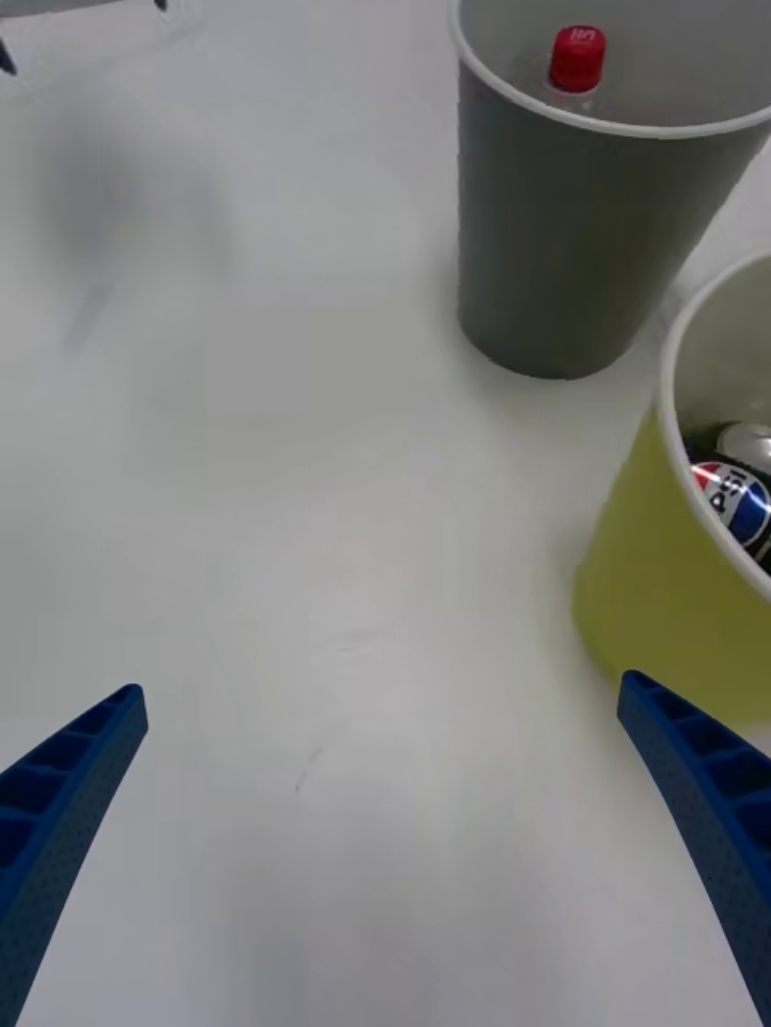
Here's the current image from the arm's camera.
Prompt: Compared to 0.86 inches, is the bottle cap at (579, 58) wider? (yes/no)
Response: yes

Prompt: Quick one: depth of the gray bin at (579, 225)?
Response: about 14.6 inches

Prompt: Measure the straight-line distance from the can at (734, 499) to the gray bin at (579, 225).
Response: about 7.2 inches

